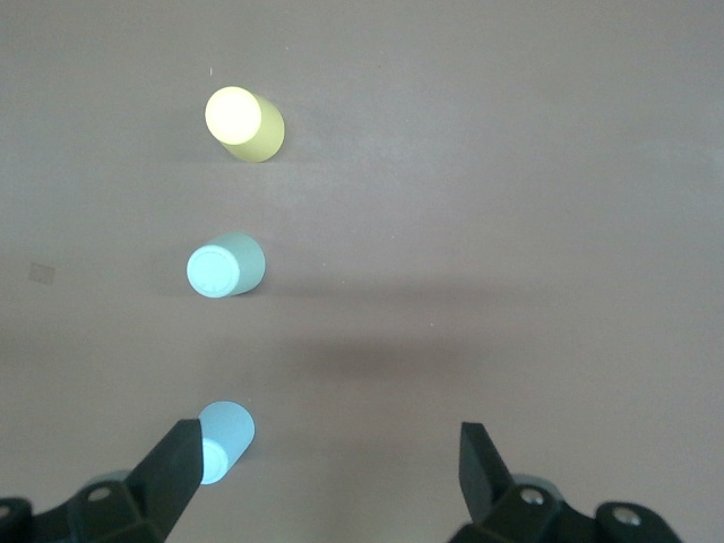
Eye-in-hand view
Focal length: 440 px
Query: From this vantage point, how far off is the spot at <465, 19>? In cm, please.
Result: 50.4
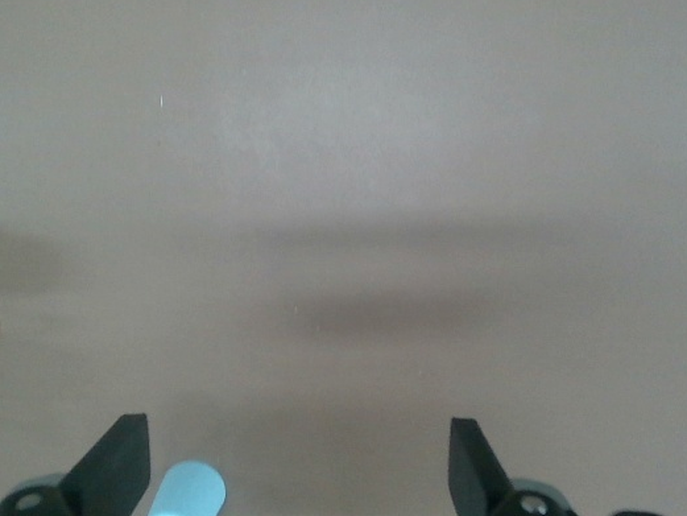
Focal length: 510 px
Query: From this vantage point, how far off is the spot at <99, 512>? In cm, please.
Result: 12.1
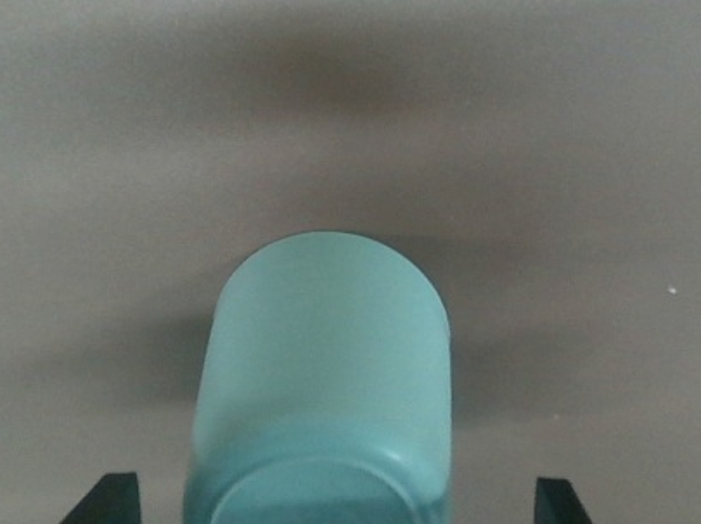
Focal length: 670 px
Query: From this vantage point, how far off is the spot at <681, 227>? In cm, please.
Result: 20.0
